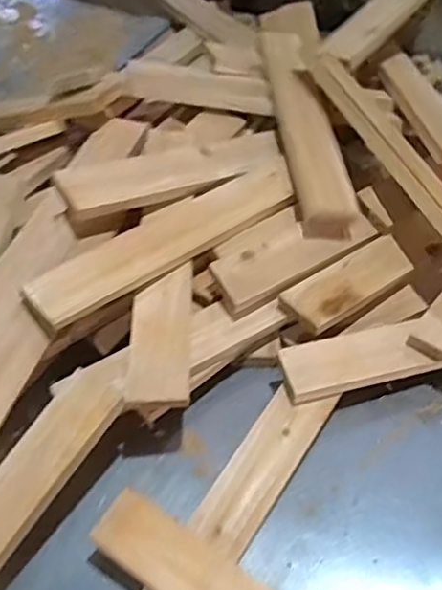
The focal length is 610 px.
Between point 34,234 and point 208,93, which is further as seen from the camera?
point 208,93

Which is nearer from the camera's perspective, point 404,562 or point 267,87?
point 404,562

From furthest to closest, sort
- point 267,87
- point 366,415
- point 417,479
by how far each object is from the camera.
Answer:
point 267,87, point 366,415, point 417,479

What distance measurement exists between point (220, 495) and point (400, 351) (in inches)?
11.43

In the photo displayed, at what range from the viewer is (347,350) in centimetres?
75.2

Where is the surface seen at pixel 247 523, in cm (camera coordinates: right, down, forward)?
(2.9, 24.9, 63.2)

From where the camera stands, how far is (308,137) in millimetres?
953

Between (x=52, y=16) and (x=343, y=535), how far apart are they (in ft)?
5.346

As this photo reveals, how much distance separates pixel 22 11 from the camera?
1.843 meters

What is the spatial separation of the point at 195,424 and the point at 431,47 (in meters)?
1.003

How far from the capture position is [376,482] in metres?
0.676

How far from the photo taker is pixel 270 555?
628mm

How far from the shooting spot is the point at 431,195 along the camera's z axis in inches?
32.71

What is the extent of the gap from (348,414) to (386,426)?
0.048 meters

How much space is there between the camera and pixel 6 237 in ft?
2.786

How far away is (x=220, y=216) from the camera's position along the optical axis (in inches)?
34.55

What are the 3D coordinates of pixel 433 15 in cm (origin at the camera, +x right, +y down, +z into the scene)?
(43.0, -54.2, 134.7)

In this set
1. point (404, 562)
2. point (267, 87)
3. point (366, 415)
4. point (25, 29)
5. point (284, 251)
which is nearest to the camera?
point (404, 562)

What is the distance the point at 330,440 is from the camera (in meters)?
0.718

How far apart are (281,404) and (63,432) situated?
25.4 cm

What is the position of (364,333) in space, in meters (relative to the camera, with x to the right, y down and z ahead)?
(0.179, 0.050, 0.761)

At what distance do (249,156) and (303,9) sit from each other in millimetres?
718

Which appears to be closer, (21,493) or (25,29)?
(21,493)
